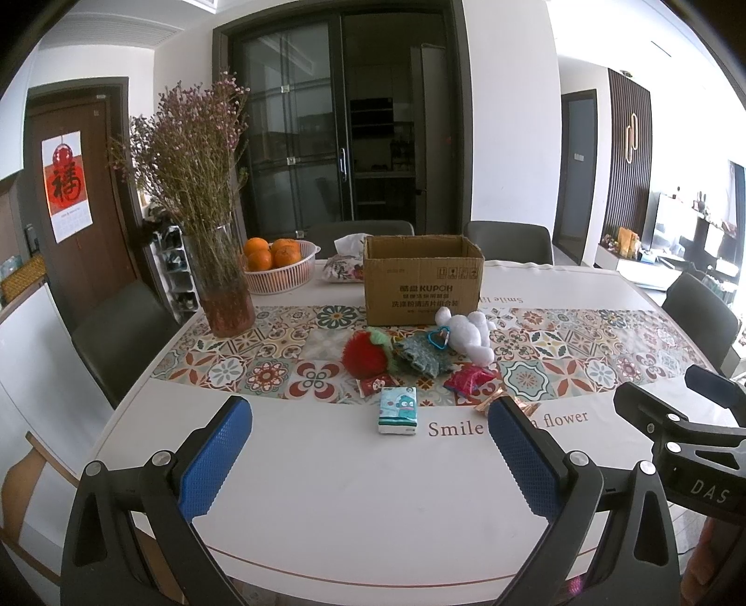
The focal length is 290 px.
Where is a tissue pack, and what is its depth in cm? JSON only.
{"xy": [397, 413], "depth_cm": 37.8}
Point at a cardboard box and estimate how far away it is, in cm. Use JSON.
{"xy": [413, 274], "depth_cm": 52.7}
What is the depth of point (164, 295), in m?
1.756
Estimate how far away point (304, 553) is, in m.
0.236
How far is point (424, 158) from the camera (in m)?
1.635
